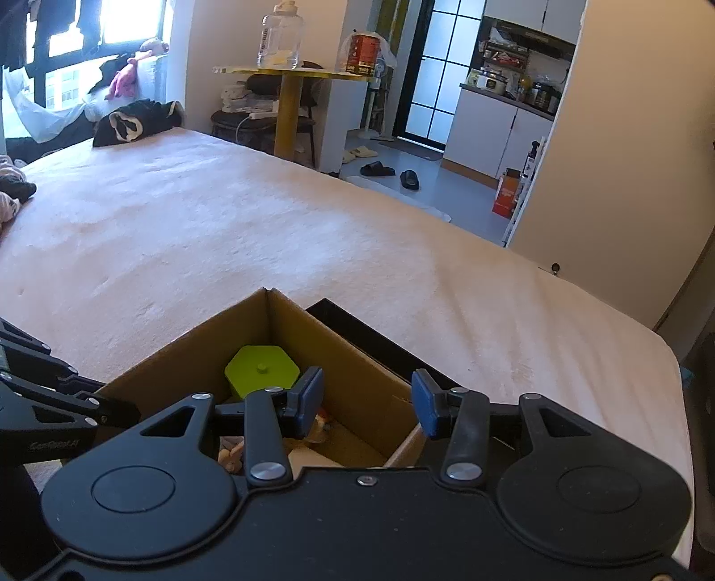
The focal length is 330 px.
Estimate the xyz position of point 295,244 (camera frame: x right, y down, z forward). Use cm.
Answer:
(-10.8, -7.5, 48.7)

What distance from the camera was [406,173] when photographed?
2072 mm

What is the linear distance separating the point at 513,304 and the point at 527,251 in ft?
3.72

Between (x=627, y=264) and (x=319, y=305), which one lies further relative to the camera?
(x=627, y=264)

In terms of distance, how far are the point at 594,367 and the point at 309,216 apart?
1.692 ft

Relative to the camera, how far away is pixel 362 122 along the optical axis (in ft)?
9.66

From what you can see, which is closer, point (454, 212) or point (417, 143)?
point (454, 212)

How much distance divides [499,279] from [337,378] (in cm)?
37.6

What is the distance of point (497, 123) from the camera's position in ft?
7.18

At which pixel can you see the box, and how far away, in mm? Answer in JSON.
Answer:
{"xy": [339, 357], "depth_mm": 223}

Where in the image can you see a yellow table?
(294,75)

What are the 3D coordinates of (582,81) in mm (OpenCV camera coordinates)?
(876, -869, 939)

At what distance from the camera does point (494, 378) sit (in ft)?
1.15

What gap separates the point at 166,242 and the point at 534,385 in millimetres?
540

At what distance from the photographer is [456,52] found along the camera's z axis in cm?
241.7

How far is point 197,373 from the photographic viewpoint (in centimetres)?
21.4

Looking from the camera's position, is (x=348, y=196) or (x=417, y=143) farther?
(x=417, y=143)

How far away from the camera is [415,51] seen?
2.58 metres

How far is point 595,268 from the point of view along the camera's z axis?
1.28 metres
